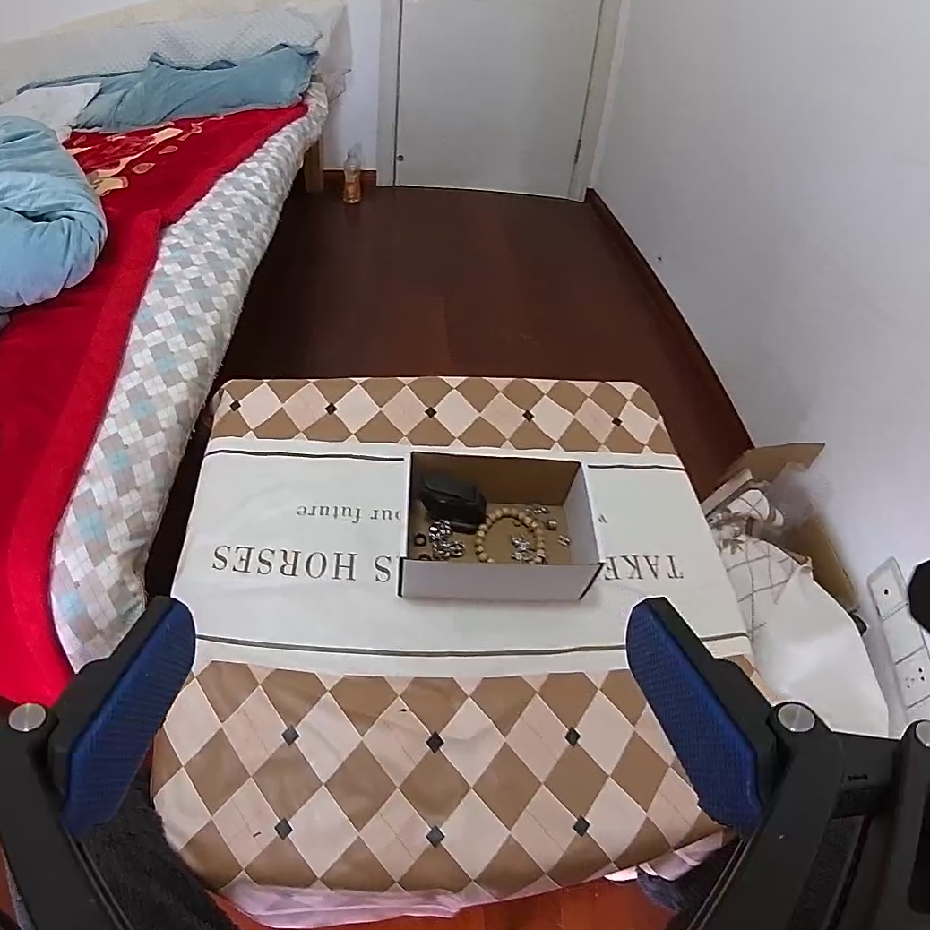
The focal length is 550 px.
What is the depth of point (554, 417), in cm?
67.2
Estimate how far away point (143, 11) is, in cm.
148.3
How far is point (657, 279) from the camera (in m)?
1.68
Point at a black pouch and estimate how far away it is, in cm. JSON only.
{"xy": [451, 503], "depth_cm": 53.4}
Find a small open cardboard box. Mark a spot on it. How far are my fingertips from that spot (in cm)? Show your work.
Where the fingertips would meet: at (406, 586), depth ≈ 13.1 cm
Small open cardboard box: at (498, 581), depth ≈ 47.6 cm
Ahead = object depth - fingertip depth = 47.6 - 13.1 = 34.5 cm
Right of the fingertips ≈ 8.1 cm
Down from the fingertips ≈ 8.9 cm
Total distance = √(ahead² + right² + down²) = √(34.5² + 8.1² + 8.9²) = 36.5 cm
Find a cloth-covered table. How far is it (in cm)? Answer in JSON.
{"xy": [404, 741], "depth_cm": 40.9}
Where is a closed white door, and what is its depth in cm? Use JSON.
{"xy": [503, 15], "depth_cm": 163.8}
